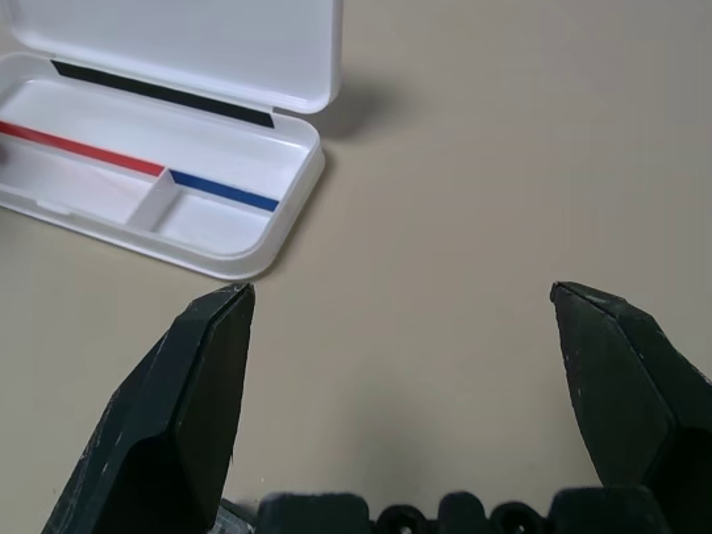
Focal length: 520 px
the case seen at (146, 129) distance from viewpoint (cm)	27
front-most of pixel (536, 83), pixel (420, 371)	pixel (420, 371)
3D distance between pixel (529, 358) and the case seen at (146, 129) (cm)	22
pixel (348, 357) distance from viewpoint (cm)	20
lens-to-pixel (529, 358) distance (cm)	20
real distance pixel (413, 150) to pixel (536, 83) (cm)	8
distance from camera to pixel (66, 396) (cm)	19
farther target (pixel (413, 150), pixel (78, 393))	pixel (413, 150)
